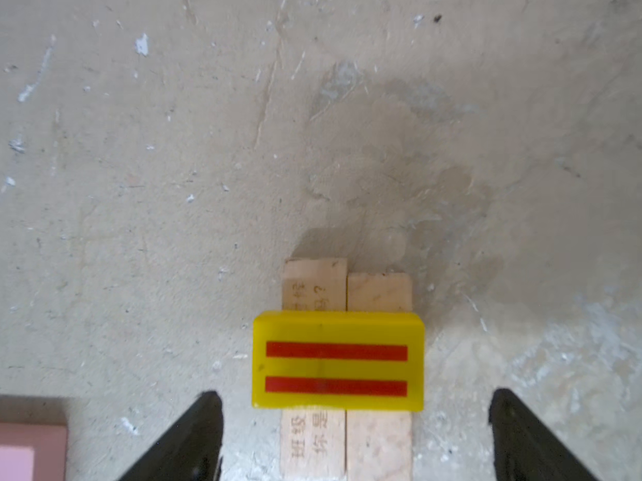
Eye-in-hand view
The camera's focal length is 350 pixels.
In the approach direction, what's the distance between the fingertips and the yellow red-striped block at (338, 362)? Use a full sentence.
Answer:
In the pointing direction, the distance still to close between the jaws and the yellow red-striped block at (338, 362) is 2.2 cm.
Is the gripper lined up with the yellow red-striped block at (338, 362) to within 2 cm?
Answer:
Yes
